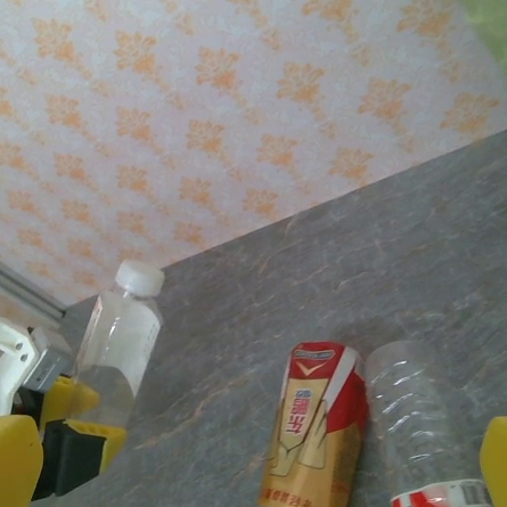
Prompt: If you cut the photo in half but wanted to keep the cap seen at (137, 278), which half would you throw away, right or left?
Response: Right

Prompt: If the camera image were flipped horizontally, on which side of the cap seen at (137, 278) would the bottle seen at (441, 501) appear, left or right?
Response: Left

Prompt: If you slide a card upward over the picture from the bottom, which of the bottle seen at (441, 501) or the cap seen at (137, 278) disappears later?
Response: The cap

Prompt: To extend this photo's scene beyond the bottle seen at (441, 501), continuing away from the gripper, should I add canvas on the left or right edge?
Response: Right

